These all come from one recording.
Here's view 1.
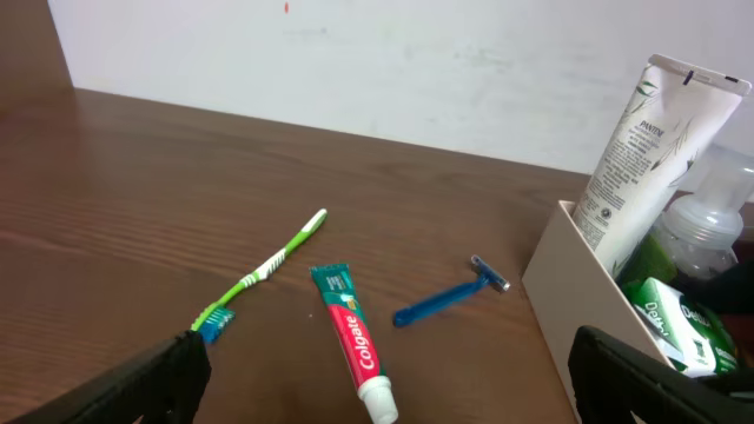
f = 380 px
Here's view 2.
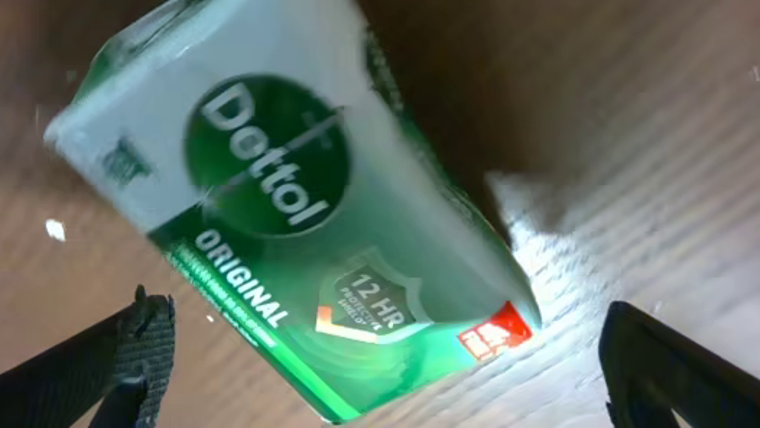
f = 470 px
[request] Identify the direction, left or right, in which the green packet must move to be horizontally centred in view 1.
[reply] left
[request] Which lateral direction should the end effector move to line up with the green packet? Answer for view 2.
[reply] left
